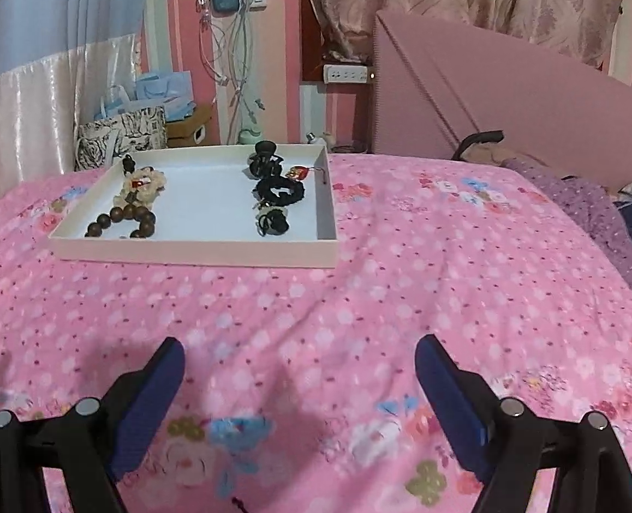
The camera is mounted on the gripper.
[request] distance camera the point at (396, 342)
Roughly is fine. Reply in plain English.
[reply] The depth is 26 centimetres.
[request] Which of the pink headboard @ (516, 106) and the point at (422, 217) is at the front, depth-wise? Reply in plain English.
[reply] The point at (422, 217) sits closer.
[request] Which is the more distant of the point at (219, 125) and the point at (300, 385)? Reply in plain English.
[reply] The point at (219, 125) lies farther out.
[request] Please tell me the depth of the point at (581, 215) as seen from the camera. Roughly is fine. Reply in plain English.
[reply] 73 centimetres.
